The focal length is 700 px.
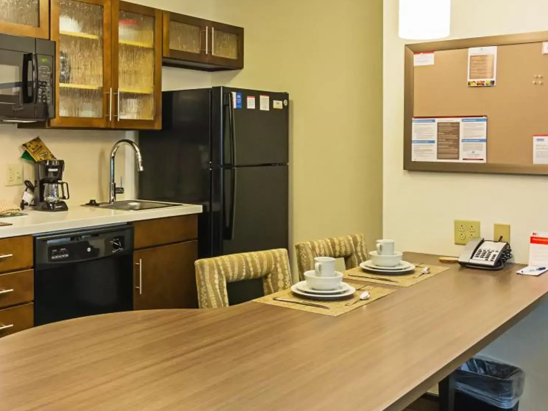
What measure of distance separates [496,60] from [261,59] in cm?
188

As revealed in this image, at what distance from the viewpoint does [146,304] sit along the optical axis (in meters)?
3.70

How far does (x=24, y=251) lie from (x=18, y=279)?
0.13 m

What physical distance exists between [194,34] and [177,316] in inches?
113

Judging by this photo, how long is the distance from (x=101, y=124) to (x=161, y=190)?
66cm

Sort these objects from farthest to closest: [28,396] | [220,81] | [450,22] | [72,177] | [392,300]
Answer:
[220,81] → [72,177] → [450,22] → [392,300] → [28,396]

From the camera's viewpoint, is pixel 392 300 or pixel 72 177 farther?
pixel 72 177

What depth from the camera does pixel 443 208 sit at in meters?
3.42

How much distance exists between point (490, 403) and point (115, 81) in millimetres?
2492

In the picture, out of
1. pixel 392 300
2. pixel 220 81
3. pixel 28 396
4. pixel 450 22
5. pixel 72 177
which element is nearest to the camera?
pixel 28 396

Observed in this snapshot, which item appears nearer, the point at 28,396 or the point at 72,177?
the point at 28,396

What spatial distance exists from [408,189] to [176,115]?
1.50 m

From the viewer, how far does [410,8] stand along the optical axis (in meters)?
2.31

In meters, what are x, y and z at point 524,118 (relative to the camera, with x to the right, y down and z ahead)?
(1.06, -0.37, 3.17)

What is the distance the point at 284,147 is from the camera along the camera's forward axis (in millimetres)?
4536

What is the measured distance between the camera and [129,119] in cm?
401

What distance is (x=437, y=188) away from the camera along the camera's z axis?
3.43m

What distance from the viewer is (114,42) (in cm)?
384

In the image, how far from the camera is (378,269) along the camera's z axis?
276 centimetres

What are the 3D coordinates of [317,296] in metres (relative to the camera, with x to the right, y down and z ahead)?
(0.13, 0.29, 2.24)

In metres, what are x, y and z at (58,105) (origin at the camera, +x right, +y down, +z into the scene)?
(-1.14, -0.53, 3.61)

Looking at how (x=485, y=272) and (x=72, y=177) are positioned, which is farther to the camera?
(x=72, y=177)

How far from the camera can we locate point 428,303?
2304mm
